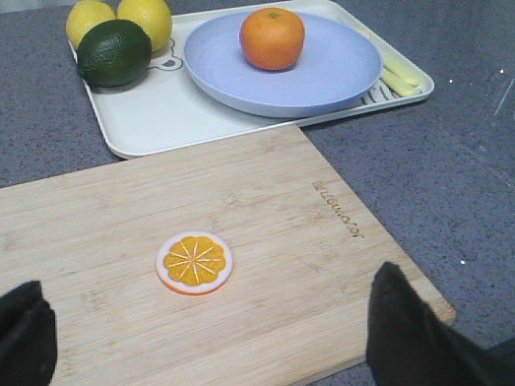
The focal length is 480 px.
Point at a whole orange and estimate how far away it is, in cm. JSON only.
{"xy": [273, 32], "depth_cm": 52.5}
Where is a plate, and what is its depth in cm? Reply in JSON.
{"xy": [338, 66], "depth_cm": 58.1}
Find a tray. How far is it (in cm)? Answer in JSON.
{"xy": [160, 113], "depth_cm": 50.8}
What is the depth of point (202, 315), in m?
0.328
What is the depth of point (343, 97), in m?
0.487
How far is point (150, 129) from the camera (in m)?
0.488
